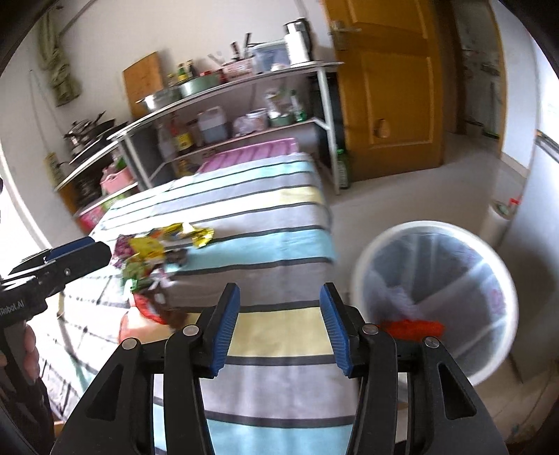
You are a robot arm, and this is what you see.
range to the spot at (x=380, y=84):
86.6 cm
the spot at (x=436, y=192) z distance from camera:
103.2 cm
camera-to-white trash bin at pixel (x=436, y=301) distance:
30.0 cm
true distance the spot at (x=124, y=315) to the white trash bin at pixel (x=436, y=301):
49.3 cm
d(the spot at (x=436, y=192), the spot at (x=380, y=84)):
71.4 cm
lens-to-spot at (x=205, y=240) distance:
27.5 cm
depth to the spot at (x=462, y=259):
24.6 cm
